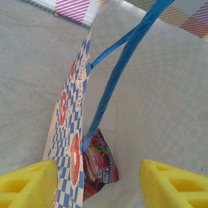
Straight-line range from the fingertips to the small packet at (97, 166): 28.6 centimeters.
